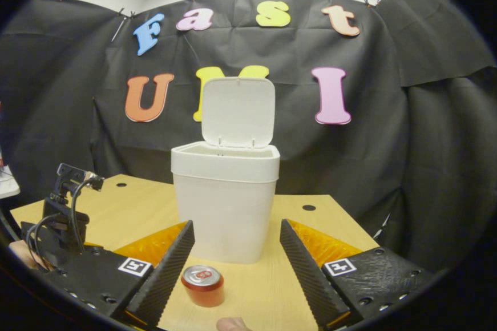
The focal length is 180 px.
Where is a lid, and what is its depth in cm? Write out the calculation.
Location: (238, 98)
Edges: (202, 111), (273, 113)
Apparent span = √((273 - 202)² + (113 - 111)²) = 71 px
Real span ≈ 18.9 cm
Distance = focal length · real span / apparent span = 180 · 18.9 / 71 = 47.9 cm
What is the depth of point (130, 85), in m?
0.893
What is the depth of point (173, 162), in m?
0.312
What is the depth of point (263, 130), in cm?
46.2
